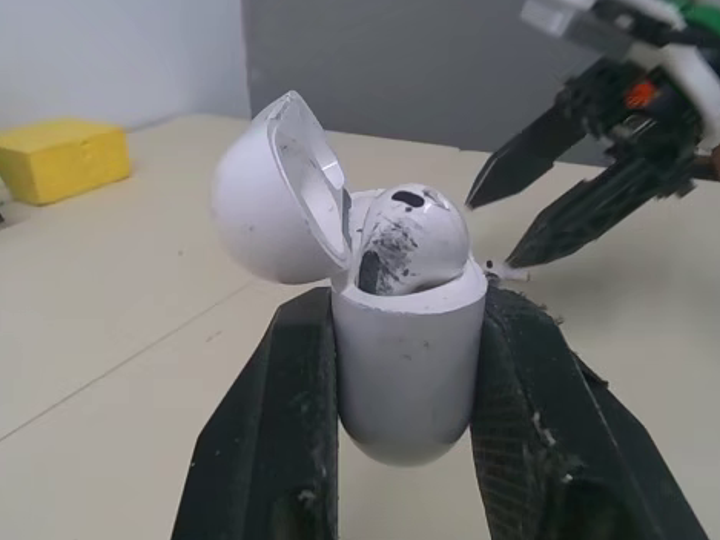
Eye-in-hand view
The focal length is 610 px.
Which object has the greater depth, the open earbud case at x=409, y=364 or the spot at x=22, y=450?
spot at x=22, y=450

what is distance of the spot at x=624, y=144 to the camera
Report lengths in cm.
25.2

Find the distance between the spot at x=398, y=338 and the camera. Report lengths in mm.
74

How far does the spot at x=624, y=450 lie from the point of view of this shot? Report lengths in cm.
6.3

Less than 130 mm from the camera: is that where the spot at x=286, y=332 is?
yes

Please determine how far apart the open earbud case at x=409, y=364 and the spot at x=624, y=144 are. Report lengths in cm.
21.6

